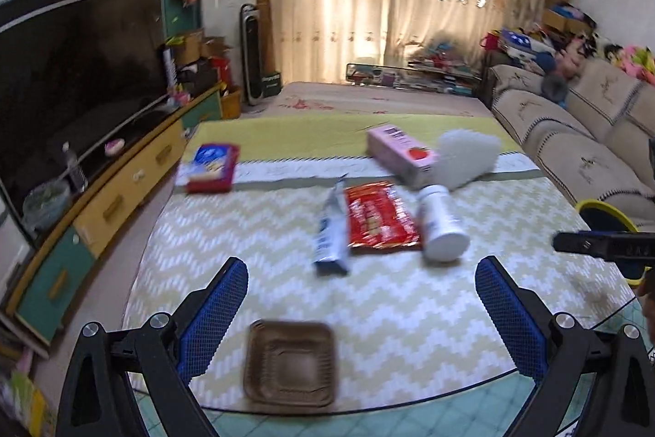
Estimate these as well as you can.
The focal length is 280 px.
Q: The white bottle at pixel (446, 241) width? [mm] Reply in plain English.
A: Edge to edge, the white bottle at pixel (446, 241) spans 40 mm.
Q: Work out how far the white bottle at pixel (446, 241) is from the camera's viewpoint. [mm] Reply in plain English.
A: The range from the camera to the white bottle at pixel (446, 241) is 265 mm.
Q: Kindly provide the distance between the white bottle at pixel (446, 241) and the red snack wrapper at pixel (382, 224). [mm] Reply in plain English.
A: The straight-line distance between the white bottle at pixel (446, 241) and the red snack wrapper at pixel (382, 224) is 77 mm.
